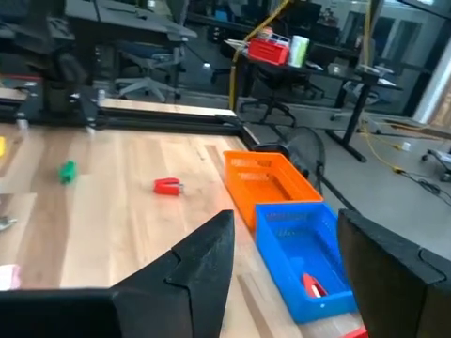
### If the photo were rotated a quarter turn clockwise, would the blue basket at pixel column 296, row 235 end up nearer the bottom or top?
bottom

### Going to the red staple remover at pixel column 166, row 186 and then back again, does the gripper move leftward first, in the camera's view?
yes

